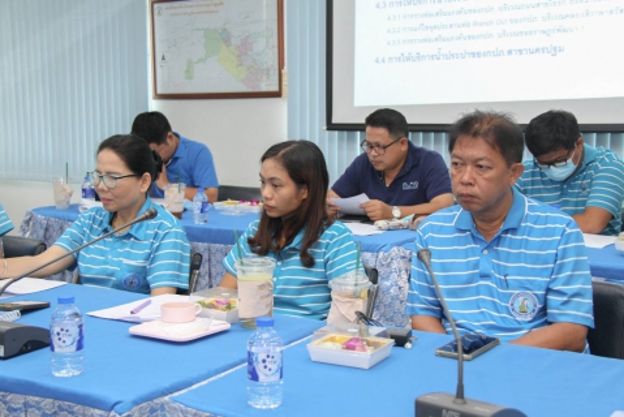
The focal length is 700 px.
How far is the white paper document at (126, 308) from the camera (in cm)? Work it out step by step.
Endpoints: (100, 317), (190, 297)
True size ≈ 24.3 cm
Size in pixels = sqrt((190 - 100)^2 + (317 - 297)^2) = 92 px
Depth = focal length * true size / size in pixels = 700 * 24.3 / 92 = 184.9 cm
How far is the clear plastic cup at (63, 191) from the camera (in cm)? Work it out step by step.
Endpoints: (61, 176), (64, 209)
True size ≈ 19.0 cm
Size in pixels = sqrt((64 - 61)^2 + (209 - 176)^2) = 33 px
Depth = focal length * true size / size in pixels = 700 * 19.0 / 33 = 403.0 cm
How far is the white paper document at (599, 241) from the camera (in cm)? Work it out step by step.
Endpoints: (583, 235), (616, 238)
True size ≈ 13.9 cm
Size in pixels = sqrt((616 - 583)^2 + (238 - 235)^2) = 33 px
Depth = focal length * true size / size in pixels = 700 * 13.9 / 33 = 294.8 cm
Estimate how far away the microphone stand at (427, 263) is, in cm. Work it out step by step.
Endpoints: (425, 248), (463, 400)
True size ≈ 25.2 cm
Size in pixels = sqrt((463 - 425)^2 + (400 - 248)^2) = 157 px
Depth = focal length * true size / size in pixels = 700 * 25.2 / 157 = 112.4 cm
